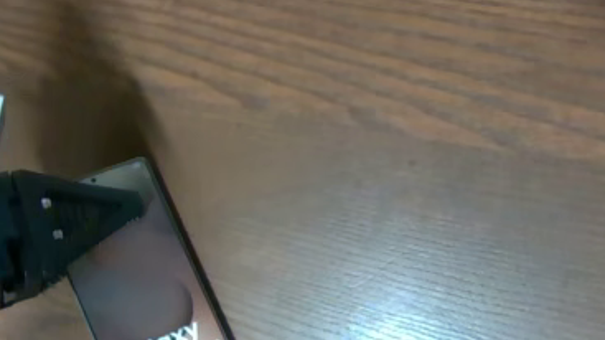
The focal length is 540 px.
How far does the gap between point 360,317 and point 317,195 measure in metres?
0.086

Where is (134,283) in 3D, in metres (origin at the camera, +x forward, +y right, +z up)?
(0.397, -0.118, -0.081)

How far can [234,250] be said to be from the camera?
0.387 m

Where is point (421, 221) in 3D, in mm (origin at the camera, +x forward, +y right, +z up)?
(330, 75, -33)

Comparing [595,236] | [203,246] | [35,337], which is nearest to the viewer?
[595,236]

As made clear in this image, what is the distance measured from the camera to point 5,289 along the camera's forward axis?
1.102ft

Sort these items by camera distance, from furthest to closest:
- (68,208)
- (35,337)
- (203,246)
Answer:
(35,337)
(203,246)
(68,208)

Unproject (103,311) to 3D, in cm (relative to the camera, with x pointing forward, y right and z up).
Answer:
(39.5, -13.9, -10.1)

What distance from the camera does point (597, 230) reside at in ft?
0.943

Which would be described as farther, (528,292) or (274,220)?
(274,220)

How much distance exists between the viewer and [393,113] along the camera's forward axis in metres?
0.338

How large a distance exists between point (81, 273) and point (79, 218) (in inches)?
1.96

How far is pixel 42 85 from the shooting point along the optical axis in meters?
0.458

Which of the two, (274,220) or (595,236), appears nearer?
(595,236)

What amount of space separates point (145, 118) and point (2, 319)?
0.225 m

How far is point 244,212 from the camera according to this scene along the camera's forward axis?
383mm

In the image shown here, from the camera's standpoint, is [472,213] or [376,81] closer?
[472,213]

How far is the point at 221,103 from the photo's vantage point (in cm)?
38.9

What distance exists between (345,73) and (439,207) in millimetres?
106

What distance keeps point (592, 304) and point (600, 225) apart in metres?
0.047

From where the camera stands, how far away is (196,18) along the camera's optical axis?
39.8 cm

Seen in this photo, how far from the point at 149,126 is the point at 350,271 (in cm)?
18.6

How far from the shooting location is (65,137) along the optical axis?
44.9 centimetres
